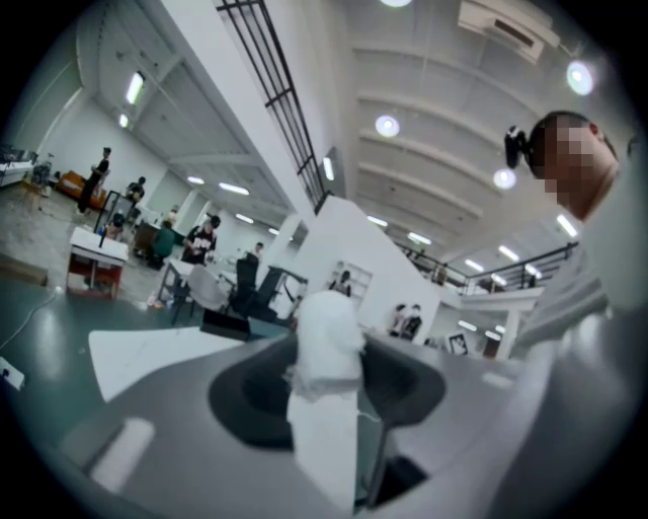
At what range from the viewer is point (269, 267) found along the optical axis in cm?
268.3

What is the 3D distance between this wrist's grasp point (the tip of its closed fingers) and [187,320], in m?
2.177

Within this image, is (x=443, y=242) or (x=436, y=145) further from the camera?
(x=443, y=242)

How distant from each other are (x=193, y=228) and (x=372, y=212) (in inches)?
316.26

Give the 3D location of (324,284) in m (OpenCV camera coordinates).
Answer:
(-0.027, 0.580, 3.706)

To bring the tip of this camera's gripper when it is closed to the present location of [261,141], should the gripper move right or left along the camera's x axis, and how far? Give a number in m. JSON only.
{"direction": "left", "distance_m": 0.869}

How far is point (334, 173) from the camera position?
612.1cm

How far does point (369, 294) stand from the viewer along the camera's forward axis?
354.6 centimetres

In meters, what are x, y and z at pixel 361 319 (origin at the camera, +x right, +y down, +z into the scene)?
(0.860, 1.400, 3.427)

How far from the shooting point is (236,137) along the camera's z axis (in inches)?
73.11

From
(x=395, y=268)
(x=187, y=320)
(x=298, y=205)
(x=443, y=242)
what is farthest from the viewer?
(x=443, y=242)

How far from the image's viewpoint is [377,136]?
4.150 m

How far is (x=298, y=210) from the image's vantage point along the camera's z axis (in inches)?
130.14

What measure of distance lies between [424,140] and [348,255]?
445.7cm

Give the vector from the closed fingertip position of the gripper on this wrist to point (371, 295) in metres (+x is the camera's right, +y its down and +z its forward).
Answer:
(1.085, 0.783, 3.426)

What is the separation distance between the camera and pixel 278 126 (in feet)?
6.417

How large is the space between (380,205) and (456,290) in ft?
17.269

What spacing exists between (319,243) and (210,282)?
3.032 metres

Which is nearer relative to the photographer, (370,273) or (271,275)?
(271,275)

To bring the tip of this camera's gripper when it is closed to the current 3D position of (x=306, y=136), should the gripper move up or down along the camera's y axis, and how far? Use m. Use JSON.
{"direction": "up", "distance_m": 2.575}

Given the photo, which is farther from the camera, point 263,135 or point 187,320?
point 263,135

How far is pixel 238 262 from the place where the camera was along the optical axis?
70.34 inches

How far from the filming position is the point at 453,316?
531.6 cm

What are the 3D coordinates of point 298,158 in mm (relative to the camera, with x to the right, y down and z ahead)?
(-562, -2095, 2762)

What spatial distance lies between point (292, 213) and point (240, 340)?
322.4 centimetres

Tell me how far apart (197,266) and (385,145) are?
20.056 feet

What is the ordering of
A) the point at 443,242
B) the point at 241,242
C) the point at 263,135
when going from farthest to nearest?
the point at 443,242, the point at 241,242, the point at 263,135
